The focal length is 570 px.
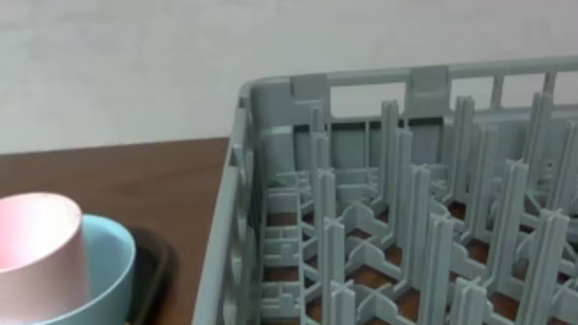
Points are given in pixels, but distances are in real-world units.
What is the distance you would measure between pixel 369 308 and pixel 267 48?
0.332 metres

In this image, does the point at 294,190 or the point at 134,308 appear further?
the point at 294,190

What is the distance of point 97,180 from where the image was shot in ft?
1.781

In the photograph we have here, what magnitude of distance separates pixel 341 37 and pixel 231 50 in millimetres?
111

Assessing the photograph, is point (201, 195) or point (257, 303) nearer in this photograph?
point (257, 303)

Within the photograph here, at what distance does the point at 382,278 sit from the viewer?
1.241 feet

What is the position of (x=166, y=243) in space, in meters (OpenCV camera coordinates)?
(-0.095, 0.063, 0.432)

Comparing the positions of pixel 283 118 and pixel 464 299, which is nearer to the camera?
pixel 464 299

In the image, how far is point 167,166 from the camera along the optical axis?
0.562 metres

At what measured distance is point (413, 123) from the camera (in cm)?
46.7

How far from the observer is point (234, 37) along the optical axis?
58.5 cm

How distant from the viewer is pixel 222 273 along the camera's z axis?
23.6 centimetres

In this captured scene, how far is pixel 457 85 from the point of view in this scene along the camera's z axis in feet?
1.704

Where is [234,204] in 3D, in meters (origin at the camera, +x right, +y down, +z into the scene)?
(-0.028, 0.022, 0.287)

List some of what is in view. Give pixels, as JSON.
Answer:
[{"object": "rack", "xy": [498, 285]}, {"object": "cup", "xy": [14, 257]}]

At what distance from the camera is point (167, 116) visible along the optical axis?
61.4 cm

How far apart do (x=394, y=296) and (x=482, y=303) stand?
11.8 centimetres

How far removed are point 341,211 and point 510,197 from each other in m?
0.145
